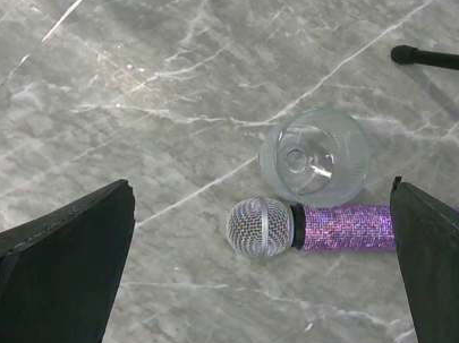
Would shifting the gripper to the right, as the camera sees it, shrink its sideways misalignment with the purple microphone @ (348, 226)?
Yes.
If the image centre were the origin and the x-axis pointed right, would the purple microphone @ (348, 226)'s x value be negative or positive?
Positive.
